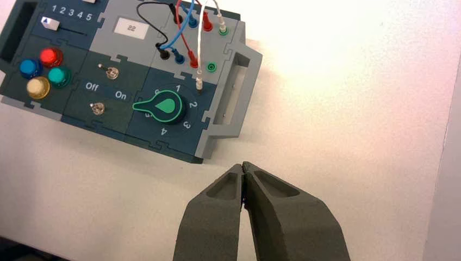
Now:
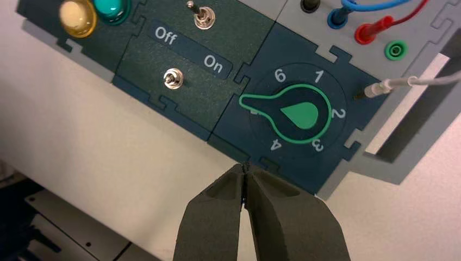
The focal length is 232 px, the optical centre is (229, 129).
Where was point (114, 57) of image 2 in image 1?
[61, 105]
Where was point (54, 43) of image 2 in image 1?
[22, 106]
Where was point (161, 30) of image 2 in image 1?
[89, 84]
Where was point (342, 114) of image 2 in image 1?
[195, 104]
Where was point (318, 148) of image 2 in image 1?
[188, 126]
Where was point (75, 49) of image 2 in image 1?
[36, 106]
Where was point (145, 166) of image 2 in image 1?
[95, 192]
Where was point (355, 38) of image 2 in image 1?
[191, 66]
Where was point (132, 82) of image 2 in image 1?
[74, 117]
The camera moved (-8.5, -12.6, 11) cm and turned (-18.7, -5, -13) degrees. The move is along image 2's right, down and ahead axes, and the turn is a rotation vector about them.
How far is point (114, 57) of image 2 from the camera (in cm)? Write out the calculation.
In image 1: (61, 105)
Lens distortion: small
Corrected for the turn = (61, 105) rotated by (18.7, 5, 13) degrees = (91, -12)
Disparity in y = -12 − 57 = -69 px
Pixels from centre = -12 − 129 = -141 px
Depth = (focal length × move down − pixels from centre × move ahead) ÷ disparity = (232 × (-12.6) − (-141) × 11) ÷ (-69) = (-2923.2 − (-1551)) ÷ (-69) = -1372.2 ÷ (-69) = 19.9 cm
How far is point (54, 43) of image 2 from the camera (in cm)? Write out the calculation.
In image 1: (22, 106)
Lens distortion: small
Corrected for the turn = (22, 106) rotated by (18.7, 5, 13) degrees = (53, -19)
Disparity in y = -19 − 43 = -62 px
Pixels from centre = -19 − 129 = -148 px
Depth = (focal length × move down − pixels from centre × move ahead) ÷ disparity = (232 × (-12.6) − (-148) × 11) ÷ (-62) = (-2923.2 − (-1628)) ÷ (-62) = -1295.2 ÷ (-62) = 20.9 cm
